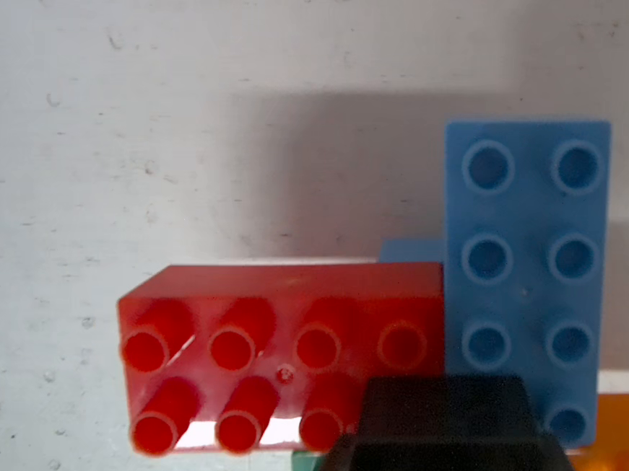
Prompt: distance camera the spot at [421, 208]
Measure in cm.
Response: About 14.0 cm

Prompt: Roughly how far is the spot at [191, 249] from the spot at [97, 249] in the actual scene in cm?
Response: About 2.8 cm

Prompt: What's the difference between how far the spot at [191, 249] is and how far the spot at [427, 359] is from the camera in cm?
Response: About 6.4 cm

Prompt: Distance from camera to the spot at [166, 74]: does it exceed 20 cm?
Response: No

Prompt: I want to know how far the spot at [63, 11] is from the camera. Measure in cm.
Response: About 15.1 cm

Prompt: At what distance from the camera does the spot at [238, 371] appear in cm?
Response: About 10.4 cm

